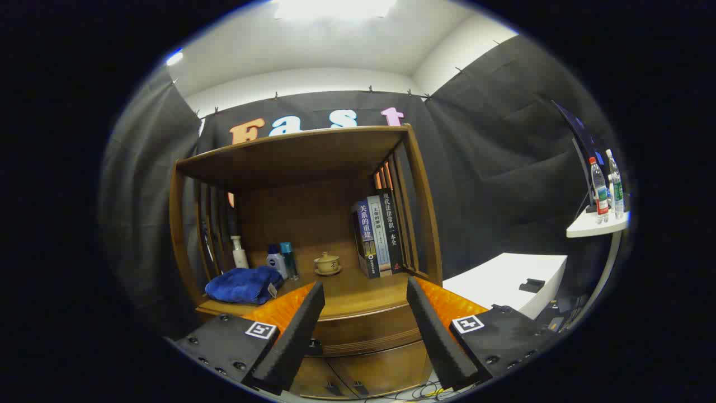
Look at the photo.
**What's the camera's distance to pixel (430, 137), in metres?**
I'd say 1.240 metres.

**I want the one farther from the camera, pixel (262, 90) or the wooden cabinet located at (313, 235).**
Pixel (262, 90), by depth.

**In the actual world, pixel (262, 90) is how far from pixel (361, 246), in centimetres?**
roughly 170.5 centimetres

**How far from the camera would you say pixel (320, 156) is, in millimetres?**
440 millimetres.

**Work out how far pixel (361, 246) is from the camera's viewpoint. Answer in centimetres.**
Maybe 55.4 centimetres.

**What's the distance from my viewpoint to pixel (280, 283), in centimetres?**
Roughly 45.2 centimetres.

